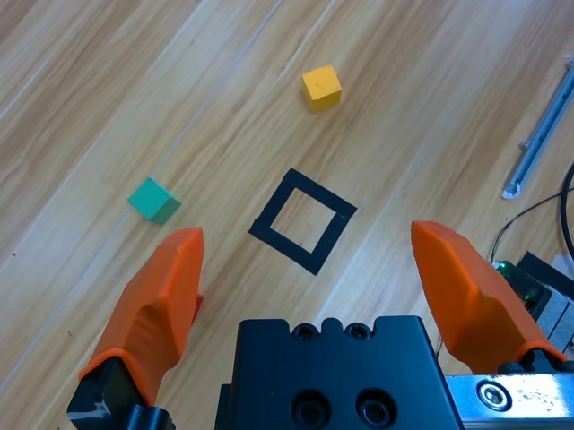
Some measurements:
If I flick the teal-green cube at 152,201 sideways toward whichever left-or-right border of the image is farthest, does it go right or left?
1: right
2: left
1
Scanning the image left to right, which of the yellow cube at 321,87 or the teal-green cube at 152,201 would the arm reach last?
1: the teal-green cube
2: the yellow cube
2
